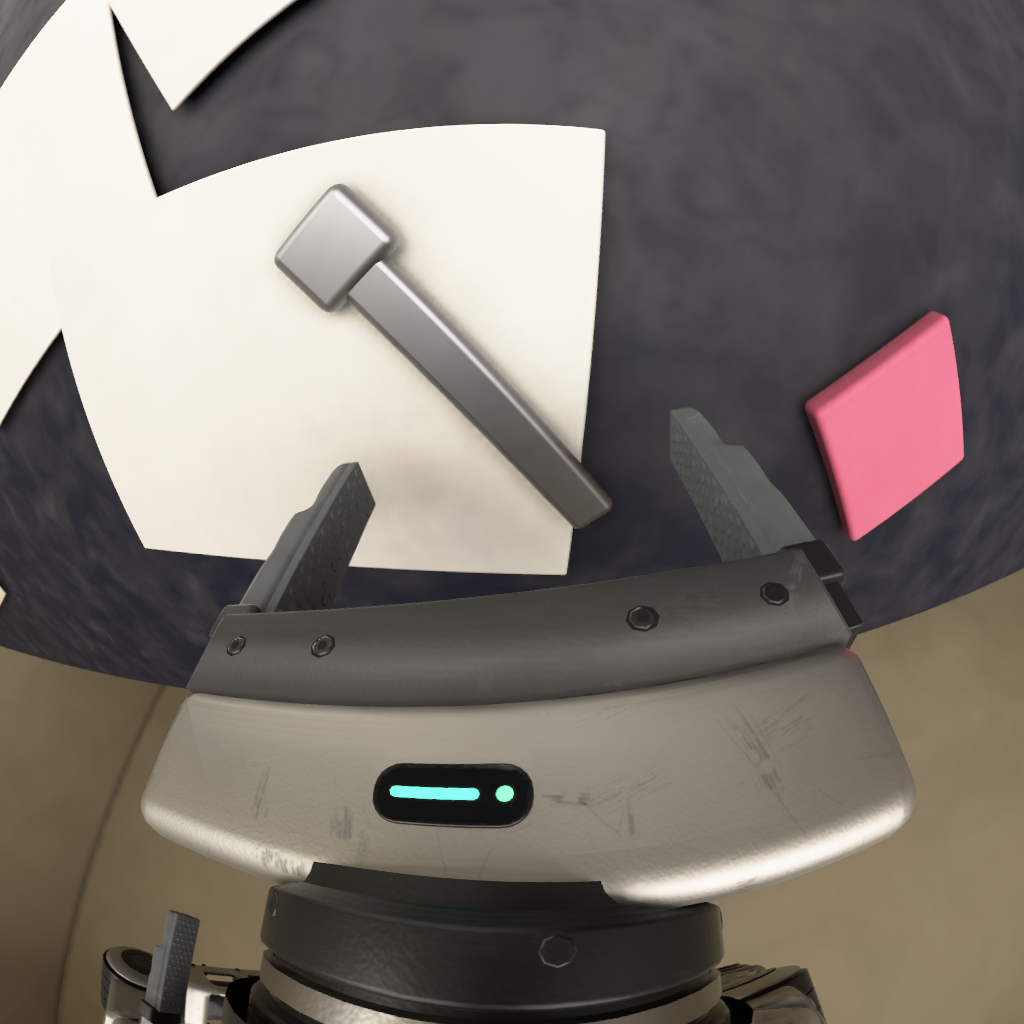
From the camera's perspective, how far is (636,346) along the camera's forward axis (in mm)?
161

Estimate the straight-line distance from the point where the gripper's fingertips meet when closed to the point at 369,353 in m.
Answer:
0.070

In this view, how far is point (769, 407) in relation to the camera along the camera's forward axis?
172mm

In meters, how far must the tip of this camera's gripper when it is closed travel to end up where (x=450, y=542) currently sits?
0.075

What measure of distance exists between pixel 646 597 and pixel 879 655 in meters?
1.786

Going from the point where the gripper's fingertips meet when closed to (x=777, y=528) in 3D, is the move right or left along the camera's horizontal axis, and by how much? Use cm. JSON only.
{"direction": "right", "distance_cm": 5.7}

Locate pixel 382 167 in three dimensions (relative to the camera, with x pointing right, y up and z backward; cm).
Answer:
(-4.5, 11.9, -11.4)

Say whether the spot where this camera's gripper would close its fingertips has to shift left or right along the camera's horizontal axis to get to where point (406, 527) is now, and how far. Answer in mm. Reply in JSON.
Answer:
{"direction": "left", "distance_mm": 51}

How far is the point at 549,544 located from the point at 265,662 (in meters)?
0.159

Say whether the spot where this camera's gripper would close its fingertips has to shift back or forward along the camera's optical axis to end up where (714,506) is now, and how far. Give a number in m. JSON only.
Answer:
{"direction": "back", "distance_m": 0.044}

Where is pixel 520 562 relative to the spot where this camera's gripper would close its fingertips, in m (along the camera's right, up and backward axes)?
(0.004, -0.044, -0.066)

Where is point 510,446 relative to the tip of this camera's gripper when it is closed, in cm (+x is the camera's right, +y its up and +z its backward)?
(-0.1, 0.7, -1.9)

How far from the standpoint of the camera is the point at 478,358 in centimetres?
15.1

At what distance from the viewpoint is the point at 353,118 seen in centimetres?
10.7

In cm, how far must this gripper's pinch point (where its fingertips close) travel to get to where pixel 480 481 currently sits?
4.2

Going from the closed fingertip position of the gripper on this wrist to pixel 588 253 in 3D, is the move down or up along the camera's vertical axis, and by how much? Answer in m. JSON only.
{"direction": "up", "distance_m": 0.071}

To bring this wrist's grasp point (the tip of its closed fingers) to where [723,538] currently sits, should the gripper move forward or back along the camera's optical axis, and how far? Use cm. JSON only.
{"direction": "back", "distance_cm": 4.8}

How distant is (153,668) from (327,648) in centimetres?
48.9

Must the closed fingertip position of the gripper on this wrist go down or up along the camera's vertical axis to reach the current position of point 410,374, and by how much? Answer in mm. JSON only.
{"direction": "up", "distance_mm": 35}

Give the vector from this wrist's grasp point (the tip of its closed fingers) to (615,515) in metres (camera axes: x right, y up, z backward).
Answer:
(0.050, -0.021, -0.059)
